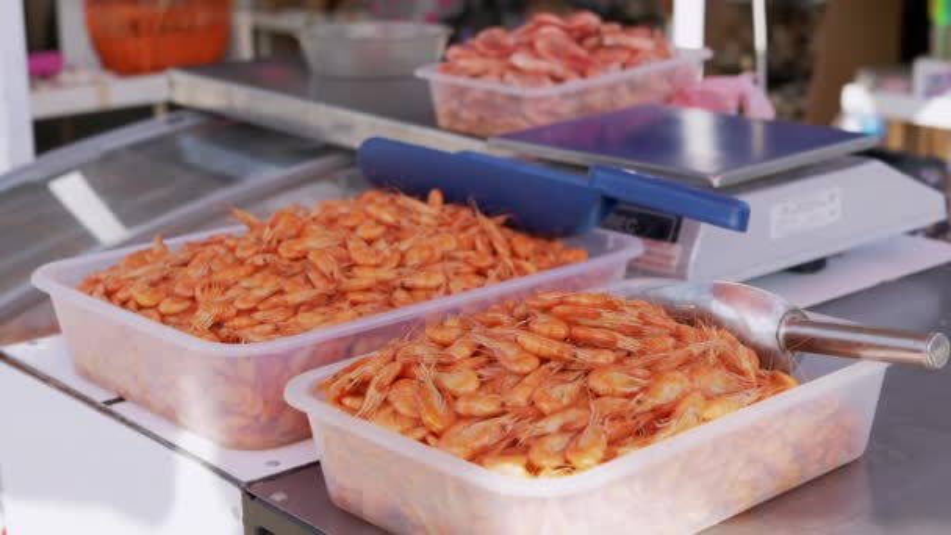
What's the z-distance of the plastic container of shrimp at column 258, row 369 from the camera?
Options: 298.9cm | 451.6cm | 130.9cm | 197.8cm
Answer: 130.9cm
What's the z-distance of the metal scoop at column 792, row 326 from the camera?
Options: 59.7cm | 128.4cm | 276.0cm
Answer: 128.4cm
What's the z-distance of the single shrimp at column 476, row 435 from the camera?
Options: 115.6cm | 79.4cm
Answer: 115.6cm
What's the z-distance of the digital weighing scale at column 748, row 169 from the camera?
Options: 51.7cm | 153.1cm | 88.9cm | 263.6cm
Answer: 153.1cm
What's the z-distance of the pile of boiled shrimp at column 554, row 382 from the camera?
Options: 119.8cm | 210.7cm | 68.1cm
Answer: 119.8cm
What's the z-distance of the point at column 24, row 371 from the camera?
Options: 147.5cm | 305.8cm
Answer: 147.5cm
